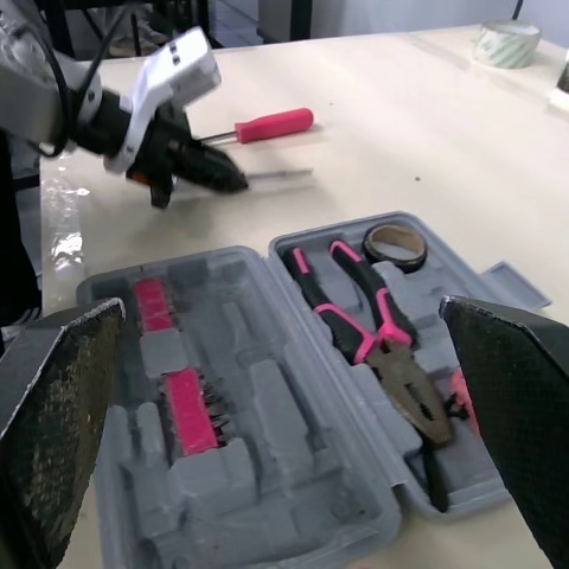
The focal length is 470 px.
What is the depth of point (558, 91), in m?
0.573
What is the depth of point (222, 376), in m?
0.256
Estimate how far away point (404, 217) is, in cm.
34.6
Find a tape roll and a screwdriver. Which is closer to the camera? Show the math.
Tape roll: at (507, 42), depth: about 64.5 cm
Screwdriver: at (294, 121), depth: about 48.3 cm
Depths: 48.3 < 64.5
Answer: screwdriver
